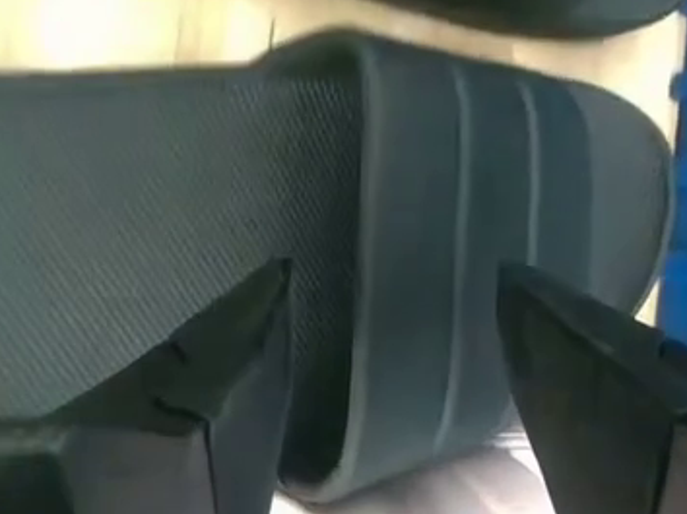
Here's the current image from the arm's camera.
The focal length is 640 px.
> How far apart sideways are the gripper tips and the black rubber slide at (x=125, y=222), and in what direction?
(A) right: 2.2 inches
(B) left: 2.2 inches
(B) left: 2.2 inches
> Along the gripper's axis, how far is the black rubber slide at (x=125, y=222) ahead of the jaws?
0.8 inches
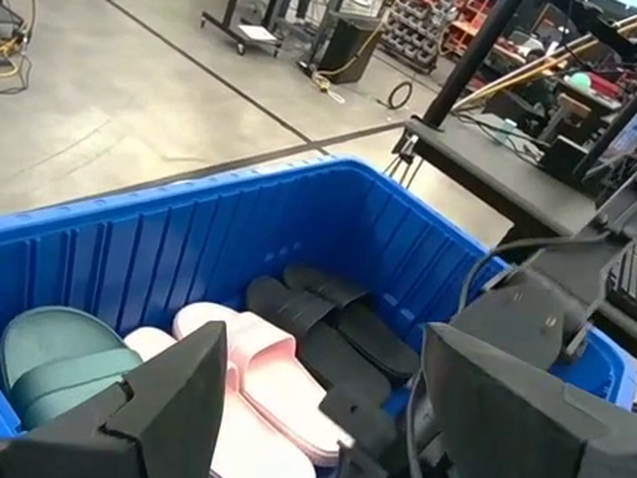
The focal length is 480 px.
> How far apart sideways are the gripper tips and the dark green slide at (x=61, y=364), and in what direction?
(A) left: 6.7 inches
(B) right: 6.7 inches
(A) left: 6.7 inches
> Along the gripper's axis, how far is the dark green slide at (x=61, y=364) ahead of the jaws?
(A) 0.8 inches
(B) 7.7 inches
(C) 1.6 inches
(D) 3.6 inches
(B) 7.7 inches
